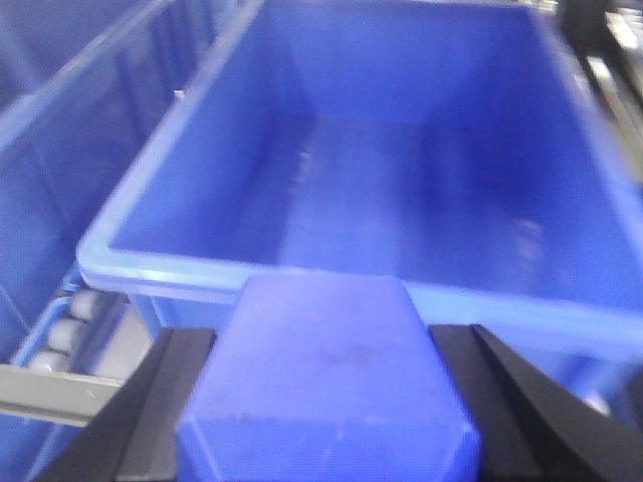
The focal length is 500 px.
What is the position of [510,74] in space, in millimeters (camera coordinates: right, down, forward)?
(237, -188, 628)

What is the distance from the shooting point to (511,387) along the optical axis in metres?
0.085

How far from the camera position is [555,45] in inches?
20.35

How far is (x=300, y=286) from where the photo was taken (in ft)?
0.367

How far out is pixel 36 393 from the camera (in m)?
0.413

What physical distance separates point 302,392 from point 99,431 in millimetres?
32

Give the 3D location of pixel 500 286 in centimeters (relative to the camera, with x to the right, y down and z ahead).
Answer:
(17.9, 6.3, 49.9)

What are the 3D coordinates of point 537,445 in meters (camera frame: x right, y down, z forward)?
(0.031, 0.032, 0.072)

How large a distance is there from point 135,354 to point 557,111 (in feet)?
1.436

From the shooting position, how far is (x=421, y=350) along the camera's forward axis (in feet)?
0.283

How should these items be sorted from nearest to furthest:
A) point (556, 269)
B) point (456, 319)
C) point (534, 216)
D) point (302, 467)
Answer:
point (302, 467)
point (456, 319)
point (556, 269)
point (534, 216)

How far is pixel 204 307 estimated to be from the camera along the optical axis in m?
0.325

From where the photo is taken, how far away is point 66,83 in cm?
45.6

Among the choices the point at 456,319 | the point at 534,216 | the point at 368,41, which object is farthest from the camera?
the point at 368,41

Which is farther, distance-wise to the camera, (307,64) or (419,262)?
(307,64)

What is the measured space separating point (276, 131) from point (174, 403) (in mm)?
628

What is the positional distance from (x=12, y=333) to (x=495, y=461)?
47.3cm

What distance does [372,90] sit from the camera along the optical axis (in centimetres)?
67.9

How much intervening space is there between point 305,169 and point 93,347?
314mm

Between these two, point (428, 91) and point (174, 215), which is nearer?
point (174, 215)

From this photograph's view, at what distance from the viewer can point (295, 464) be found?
65 millimetres

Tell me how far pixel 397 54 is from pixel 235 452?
0.638 metres

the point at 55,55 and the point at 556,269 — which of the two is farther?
the point at 55,55
